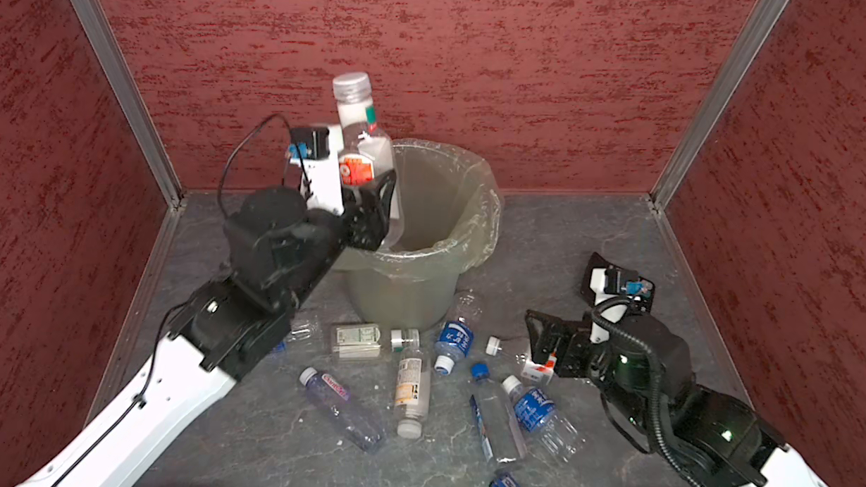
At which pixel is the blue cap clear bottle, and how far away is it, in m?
(501, 435), 0.865 m
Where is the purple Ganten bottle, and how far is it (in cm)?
(332, 396), 87.1 cm
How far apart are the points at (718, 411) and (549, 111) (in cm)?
73.5
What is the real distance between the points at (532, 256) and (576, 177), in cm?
25.4
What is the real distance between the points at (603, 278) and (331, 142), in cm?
36.4
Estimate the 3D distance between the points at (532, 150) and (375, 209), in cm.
72.3
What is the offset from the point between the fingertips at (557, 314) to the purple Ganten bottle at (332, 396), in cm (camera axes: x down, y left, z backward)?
16.1, 33.7, -15.0
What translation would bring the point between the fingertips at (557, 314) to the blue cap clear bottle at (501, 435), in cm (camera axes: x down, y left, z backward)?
22.6, 5.0, -14.4
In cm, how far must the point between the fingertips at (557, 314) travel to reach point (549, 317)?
9.4
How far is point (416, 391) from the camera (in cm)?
86.7
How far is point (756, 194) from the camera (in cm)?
95.2
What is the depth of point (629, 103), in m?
1.066
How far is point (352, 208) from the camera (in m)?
0.529
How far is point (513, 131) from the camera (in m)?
1.113
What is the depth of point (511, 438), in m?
0.863
